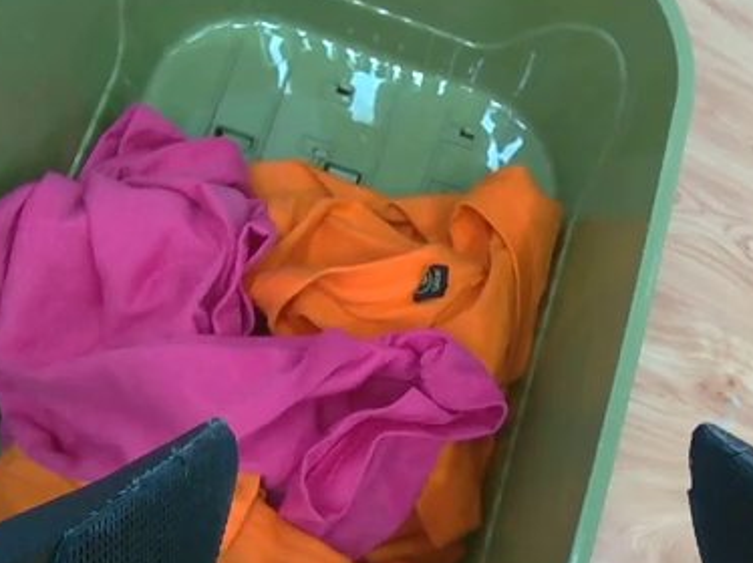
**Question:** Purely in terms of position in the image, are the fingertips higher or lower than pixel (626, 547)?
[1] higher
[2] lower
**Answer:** [1]

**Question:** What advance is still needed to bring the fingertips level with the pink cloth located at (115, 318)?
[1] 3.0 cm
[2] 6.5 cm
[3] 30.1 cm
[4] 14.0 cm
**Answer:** [4]

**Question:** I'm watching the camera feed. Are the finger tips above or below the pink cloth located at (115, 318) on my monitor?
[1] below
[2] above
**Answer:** [1]

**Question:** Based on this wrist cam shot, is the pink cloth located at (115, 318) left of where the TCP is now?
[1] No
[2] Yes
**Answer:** [2]

